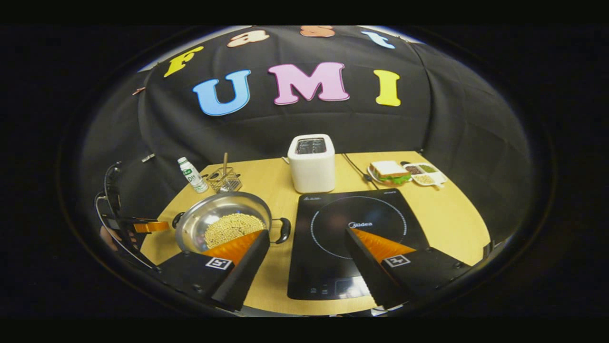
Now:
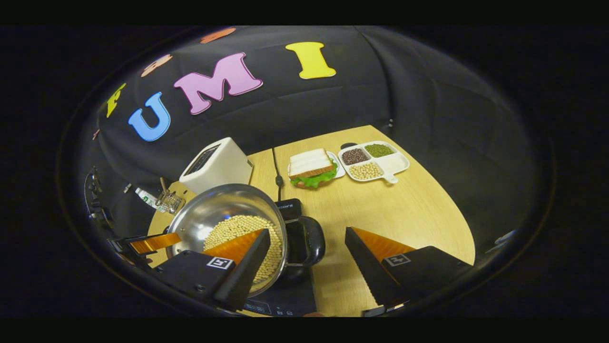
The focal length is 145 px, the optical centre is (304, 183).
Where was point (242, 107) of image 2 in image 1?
[323, 112]
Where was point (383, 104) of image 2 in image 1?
[419, 136]
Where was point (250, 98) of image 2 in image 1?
[332, 106]
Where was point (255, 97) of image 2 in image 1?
[337, 106]
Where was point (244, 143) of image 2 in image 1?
hidden
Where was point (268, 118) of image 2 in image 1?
[341, 128]
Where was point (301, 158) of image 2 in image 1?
[390, 164]
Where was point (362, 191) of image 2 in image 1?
[423, 189]
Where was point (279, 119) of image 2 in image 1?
[349, 131]
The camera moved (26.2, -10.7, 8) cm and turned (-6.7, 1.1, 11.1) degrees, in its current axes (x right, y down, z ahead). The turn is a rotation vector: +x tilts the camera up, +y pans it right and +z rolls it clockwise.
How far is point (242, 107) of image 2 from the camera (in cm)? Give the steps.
In image 1: (323, 112)
Lens distortion: too large to triangulate
Depth ≈ 48.7 cm
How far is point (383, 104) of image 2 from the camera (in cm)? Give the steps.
In image 1: (419, 136)
Lens distortion: too large to triangulate
Depth ≈ 53.3 cm
